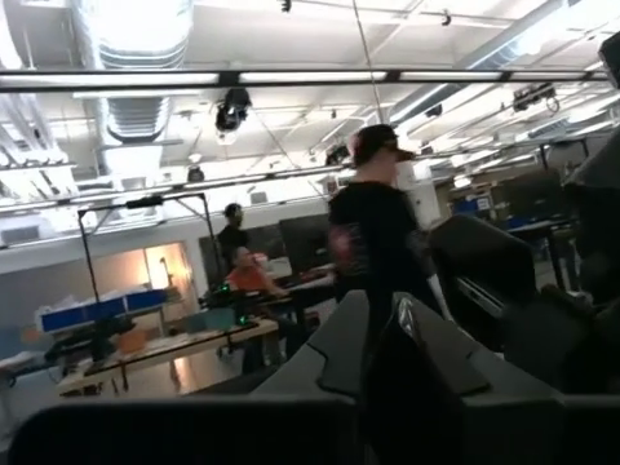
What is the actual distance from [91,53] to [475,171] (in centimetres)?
437.5

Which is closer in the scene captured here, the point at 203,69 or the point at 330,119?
the point at 203,69

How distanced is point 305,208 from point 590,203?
558.1 centimetres

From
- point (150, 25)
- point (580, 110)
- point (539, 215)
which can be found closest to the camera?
point (150, 25)

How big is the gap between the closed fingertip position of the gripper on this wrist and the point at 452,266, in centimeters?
7.6

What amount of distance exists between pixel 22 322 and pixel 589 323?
19.008 feet

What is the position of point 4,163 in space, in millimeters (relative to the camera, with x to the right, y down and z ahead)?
(-2933, -664, 4240)

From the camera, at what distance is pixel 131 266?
4.999 m

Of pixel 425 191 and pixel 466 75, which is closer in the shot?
pixel 466 75

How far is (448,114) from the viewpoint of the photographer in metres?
5.387

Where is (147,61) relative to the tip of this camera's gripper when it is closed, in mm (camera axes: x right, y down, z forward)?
(-1041, -1105, 2626)

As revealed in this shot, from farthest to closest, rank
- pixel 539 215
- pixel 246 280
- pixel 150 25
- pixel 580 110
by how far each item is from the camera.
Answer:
pixel 580 110 > pixel 539 215 > pixel 246 280 > pixel 150 25

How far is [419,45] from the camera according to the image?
4.052 m

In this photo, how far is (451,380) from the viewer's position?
0.213 ft

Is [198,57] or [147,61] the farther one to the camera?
[198,57]

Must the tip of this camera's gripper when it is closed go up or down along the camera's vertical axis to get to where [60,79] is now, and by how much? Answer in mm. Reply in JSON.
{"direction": "up", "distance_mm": 886}

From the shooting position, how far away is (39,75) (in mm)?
2426

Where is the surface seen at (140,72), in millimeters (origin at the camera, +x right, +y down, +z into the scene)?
(-1016, -959, 2597)

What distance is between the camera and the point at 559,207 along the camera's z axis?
13.366ft

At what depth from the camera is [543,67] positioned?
420.0 centimetres

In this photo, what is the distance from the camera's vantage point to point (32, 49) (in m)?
2.967

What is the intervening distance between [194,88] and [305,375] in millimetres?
2893

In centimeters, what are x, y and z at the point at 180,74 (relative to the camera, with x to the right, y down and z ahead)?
(-78.1, -95.8, 260.1)

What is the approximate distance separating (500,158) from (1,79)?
16.200ft

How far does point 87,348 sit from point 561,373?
3.068 m

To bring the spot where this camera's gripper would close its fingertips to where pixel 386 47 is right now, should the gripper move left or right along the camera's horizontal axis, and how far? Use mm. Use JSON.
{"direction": "right", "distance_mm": 728}

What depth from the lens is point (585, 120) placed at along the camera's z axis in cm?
471.7
